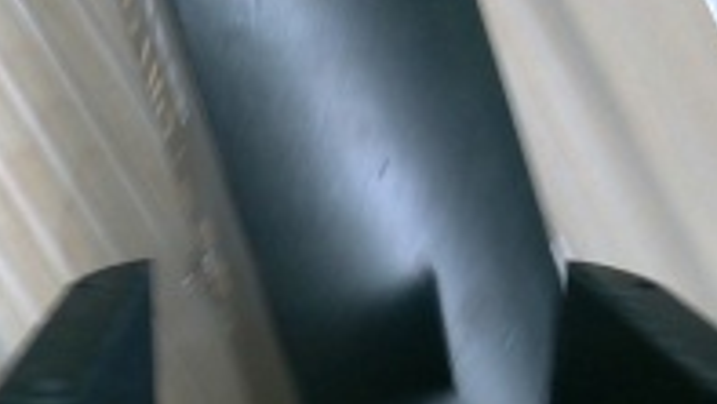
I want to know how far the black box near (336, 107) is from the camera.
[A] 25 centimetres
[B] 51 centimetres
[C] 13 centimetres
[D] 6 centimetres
C
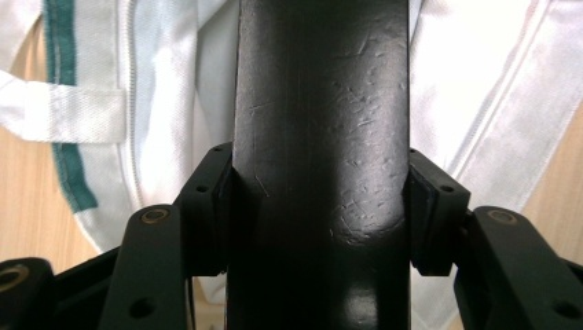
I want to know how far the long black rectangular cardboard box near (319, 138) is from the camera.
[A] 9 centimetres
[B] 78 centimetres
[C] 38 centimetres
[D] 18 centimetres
A
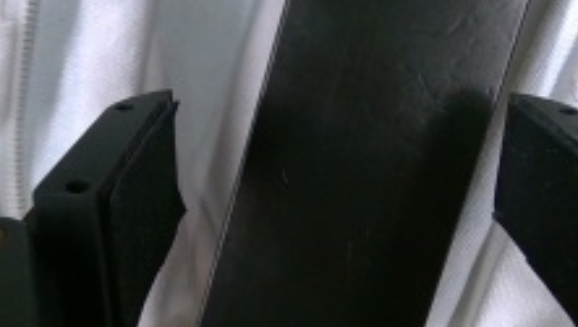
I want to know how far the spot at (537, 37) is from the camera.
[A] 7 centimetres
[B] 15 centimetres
B
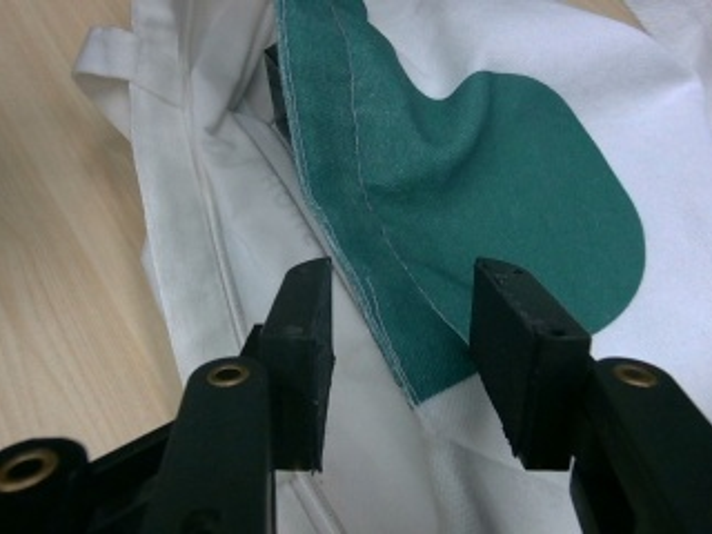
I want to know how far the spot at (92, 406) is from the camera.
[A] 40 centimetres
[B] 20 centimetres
B
